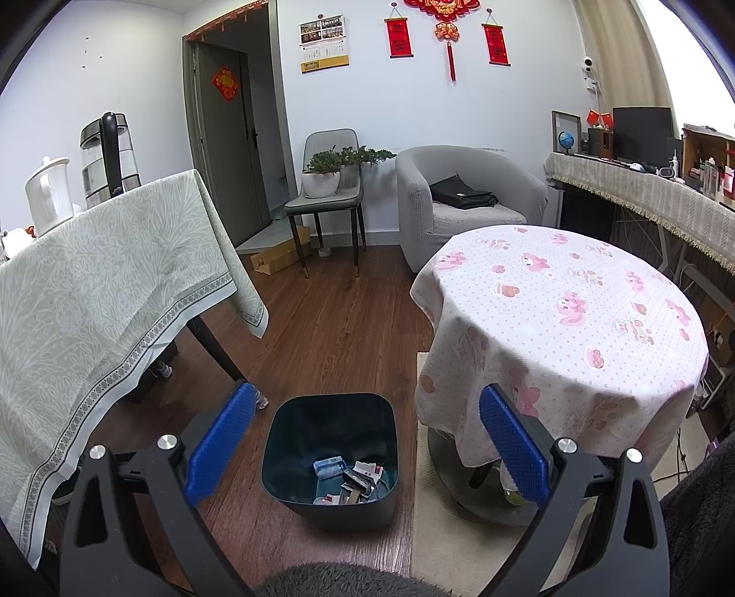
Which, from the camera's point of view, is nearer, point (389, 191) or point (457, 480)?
point (457, 480)

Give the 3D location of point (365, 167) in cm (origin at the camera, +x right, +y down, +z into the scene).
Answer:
(0.5, -88.4, 168.2)

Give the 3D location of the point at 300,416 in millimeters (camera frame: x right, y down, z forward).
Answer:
(-131, 229, 533)

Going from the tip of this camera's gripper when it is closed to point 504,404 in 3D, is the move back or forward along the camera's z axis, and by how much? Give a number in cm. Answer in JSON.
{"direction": "back", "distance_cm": 4.0}

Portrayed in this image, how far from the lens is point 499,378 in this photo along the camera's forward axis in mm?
252

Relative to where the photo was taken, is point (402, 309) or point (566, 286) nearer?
point (566, 286)

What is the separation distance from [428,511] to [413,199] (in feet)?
3.57

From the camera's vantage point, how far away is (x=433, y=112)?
1.42 metres

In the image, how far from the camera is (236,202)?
2310 mm

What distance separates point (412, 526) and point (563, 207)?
1756 mm

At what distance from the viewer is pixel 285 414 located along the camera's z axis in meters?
0.50

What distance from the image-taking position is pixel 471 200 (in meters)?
1.28

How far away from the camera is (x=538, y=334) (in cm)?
24.8

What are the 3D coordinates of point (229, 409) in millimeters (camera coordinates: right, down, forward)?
(-49, 38, 88)

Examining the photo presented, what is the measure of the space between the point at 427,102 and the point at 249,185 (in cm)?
187.0

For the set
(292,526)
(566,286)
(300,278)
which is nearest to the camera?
(566,286)

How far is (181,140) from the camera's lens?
1559mm

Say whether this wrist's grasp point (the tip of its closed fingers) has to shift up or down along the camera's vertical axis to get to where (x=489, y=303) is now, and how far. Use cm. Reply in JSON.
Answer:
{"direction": "up", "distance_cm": 3.6}

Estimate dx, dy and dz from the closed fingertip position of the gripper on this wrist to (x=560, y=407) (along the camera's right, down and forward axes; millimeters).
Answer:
(177, 58, 68)

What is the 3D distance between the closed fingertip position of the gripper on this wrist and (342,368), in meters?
0.87

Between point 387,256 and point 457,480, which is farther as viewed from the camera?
point 387,256

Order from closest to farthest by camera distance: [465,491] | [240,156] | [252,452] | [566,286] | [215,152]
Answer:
[566,286]
[465,491]
[252,452]
[215,152]
[240,156]

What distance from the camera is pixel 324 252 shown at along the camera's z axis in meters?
1.87

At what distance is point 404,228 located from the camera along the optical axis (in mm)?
1348

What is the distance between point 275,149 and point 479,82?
2138mm

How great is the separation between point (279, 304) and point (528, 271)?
1227 mm

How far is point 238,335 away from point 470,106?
1.85 metres
